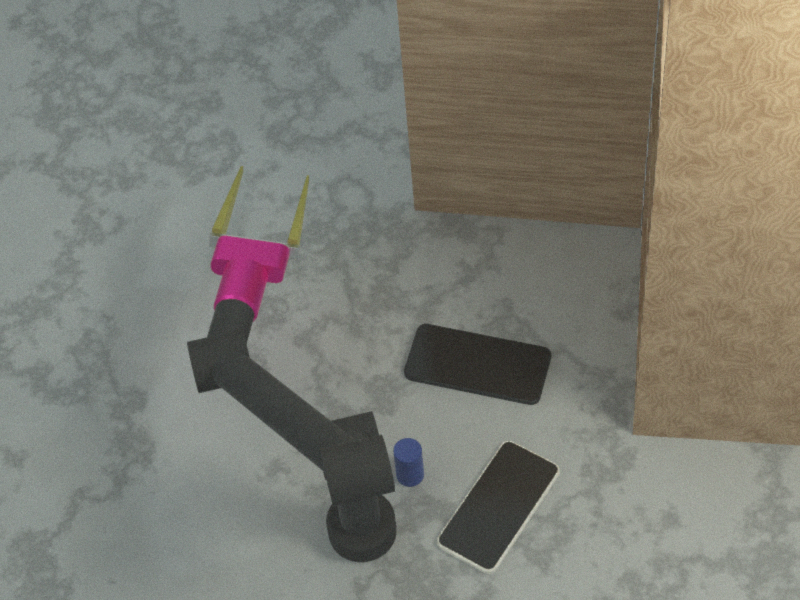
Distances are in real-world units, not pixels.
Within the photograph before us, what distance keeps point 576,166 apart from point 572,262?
12.4 centimetres

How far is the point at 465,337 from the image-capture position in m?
2.138

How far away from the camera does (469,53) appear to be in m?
2.004

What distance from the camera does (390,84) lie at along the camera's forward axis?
2.368m

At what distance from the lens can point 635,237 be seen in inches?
87.11

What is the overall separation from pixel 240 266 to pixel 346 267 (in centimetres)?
20.8

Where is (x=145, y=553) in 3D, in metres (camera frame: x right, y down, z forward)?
(-0.273, 0.272, 2.016)

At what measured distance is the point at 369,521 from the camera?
1.954 metres

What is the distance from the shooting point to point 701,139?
1634mm

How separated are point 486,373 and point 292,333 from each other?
0.232 m

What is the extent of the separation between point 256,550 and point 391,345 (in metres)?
0.293

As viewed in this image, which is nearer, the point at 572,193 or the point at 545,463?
the point at 545,463

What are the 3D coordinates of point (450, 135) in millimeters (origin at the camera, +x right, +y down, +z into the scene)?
(57, -186, 2123)

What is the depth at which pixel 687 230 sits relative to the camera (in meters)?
1.745

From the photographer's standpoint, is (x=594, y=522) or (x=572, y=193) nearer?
(x=594, y=522)

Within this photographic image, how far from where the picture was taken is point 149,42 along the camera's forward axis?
2432 mm

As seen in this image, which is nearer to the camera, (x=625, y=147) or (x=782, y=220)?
(x=782, y=220)
